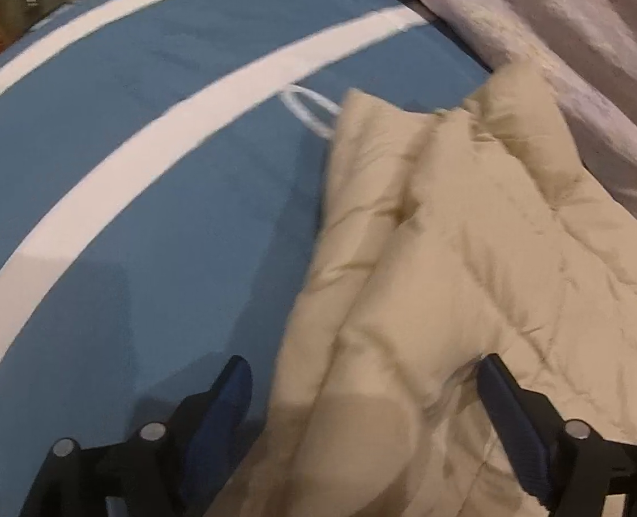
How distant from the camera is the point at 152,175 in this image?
15.1cm

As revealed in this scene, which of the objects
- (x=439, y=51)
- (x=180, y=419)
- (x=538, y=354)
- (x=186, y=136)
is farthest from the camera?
(x=439, y=51)

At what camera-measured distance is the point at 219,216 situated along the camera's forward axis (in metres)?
0.156

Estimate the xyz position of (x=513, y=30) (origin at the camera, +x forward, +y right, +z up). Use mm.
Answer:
(250, 182, 231)

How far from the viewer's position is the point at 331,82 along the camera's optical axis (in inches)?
8.13

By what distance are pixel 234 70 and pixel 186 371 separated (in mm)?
168

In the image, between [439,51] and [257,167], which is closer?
[257,167]

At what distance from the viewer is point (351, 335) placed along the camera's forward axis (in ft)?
0.341

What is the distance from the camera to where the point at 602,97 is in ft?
0.803

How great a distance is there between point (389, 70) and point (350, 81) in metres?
0.042

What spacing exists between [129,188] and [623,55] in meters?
0.428

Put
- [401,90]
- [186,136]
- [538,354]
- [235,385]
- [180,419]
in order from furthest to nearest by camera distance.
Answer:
[401,90], [186,136], [538,354], [235,385], [180,419]

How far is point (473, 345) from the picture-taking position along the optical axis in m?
0.113

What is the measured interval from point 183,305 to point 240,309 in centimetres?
2.5

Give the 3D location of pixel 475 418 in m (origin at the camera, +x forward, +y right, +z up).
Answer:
(0.112, 0.058, -0.061)

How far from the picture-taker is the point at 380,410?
0.309 feet

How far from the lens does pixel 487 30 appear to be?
0.255 meters

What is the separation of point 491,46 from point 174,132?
0.970ft

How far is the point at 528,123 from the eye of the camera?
15.1cm

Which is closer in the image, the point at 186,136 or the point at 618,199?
the point at 186,136

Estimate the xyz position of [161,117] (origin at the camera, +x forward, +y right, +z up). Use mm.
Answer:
(162, -86, 75)

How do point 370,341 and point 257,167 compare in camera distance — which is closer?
point 370,341
